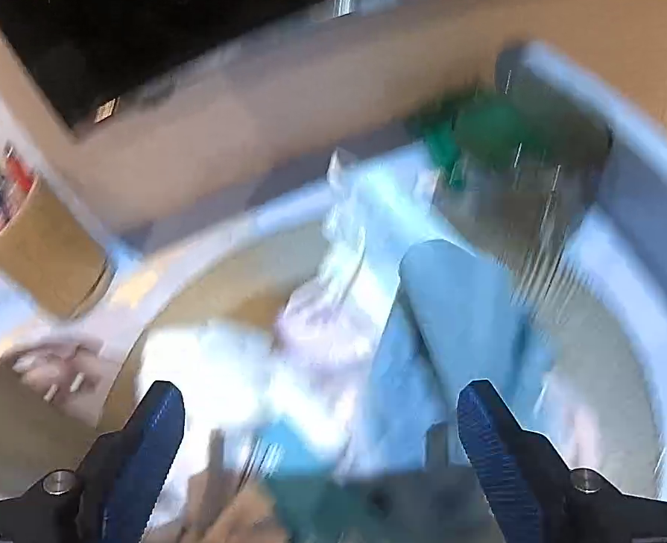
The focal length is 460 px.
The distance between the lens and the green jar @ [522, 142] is 0.335 m.
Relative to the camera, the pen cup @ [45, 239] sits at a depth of 0.341 m.
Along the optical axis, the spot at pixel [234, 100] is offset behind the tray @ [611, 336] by 0.191 m.
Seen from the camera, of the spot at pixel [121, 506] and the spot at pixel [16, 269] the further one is the spot at pixel [16, 269].
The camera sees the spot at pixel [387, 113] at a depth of 0.431 m.
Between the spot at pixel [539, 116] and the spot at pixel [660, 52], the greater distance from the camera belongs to the spot at pixel [660, 52].
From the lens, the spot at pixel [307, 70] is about 0.377 m away.
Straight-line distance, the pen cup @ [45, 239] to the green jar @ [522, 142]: 0.407 m.
